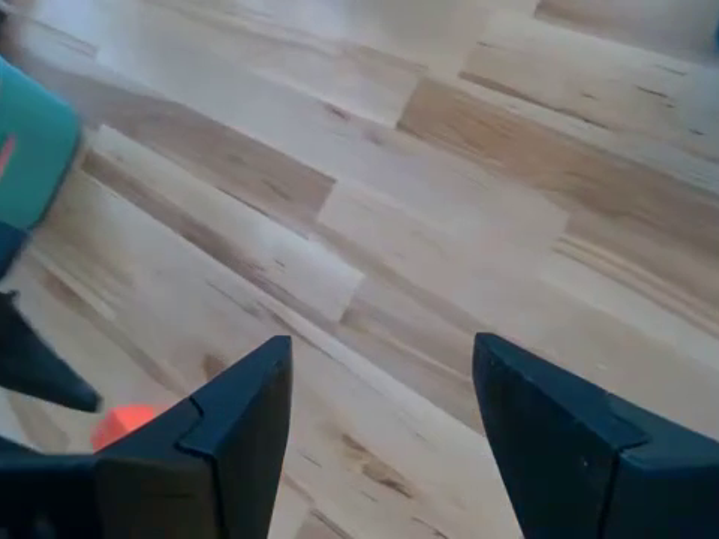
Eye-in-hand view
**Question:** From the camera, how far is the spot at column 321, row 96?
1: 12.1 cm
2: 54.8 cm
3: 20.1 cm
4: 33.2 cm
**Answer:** 4

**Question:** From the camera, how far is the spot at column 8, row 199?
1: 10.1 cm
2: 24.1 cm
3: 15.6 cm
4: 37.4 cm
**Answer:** 4

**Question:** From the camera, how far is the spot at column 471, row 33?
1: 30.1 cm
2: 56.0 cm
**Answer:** 1

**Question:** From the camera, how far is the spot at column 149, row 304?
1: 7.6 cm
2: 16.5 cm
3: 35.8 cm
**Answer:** 3

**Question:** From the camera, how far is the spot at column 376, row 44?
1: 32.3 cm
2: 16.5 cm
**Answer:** 1

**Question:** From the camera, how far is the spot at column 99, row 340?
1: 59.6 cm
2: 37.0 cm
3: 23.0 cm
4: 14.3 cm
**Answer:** 2

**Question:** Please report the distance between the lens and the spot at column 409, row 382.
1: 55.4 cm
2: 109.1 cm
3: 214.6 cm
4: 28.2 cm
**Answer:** 4

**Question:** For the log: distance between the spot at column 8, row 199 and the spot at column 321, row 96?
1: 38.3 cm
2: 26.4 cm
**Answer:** 2

